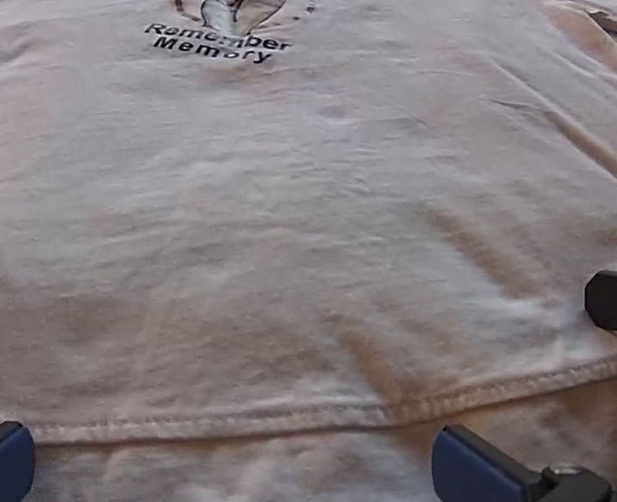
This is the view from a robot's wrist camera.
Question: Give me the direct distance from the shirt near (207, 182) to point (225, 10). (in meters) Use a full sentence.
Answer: In the real scene, the shirt near (207, 182) and point (225, 10) are separated by 0.158 m, point to point.

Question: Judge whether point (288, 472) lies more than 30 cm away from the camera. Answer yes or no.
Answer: No.

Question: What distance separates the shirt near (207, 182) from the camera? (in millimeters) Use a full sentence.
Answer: Relative to the camera, the shirt near (207, 182) sits at a depth of 218 mm.

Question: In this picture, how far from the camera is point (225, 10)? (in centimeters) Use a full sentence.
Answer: Point (225, 10) appears at a camera distance of 33.2 cm.

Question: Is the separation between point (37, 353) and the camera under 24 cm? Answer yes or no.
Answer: Yes.

